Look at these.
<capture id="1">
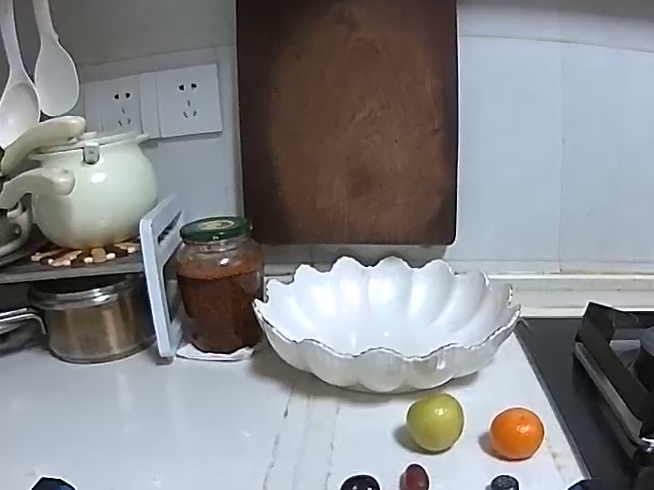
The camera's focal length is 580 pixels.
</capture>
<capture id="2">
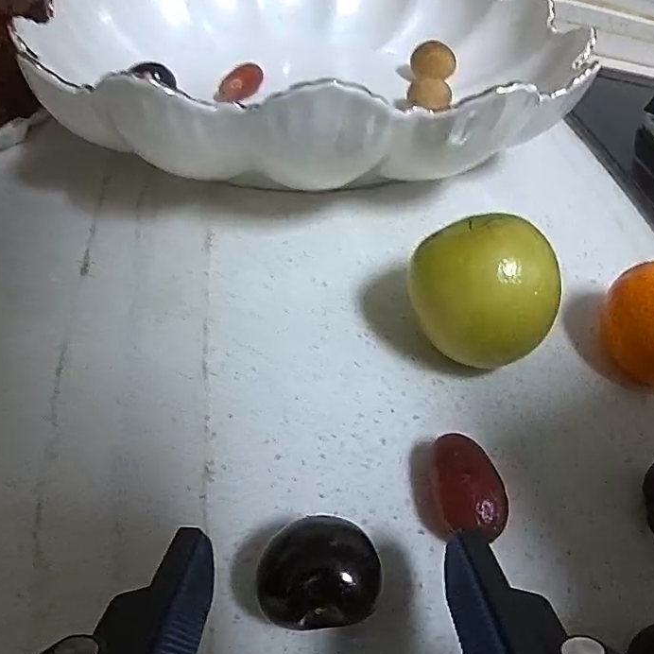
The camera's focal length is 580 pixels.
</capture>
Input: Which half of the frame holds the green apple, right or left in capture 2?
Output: Right
